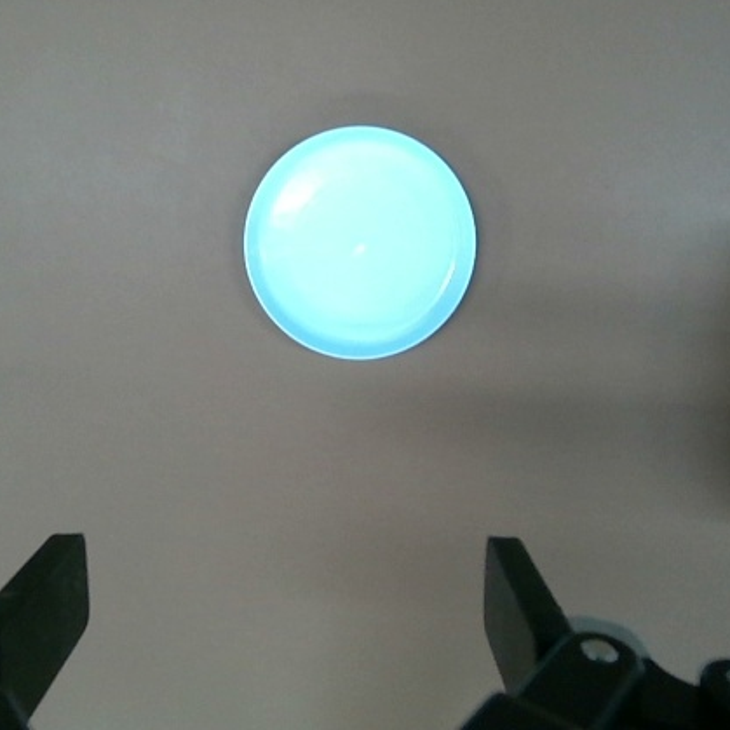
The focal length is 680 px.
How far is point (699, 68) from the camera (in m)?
0.531
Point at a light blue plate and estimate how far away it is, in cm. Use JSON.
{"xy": [359, 225], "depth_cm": 55.5}
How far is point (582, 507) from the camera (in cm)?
58.0
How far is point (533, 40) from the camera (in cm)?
53.5
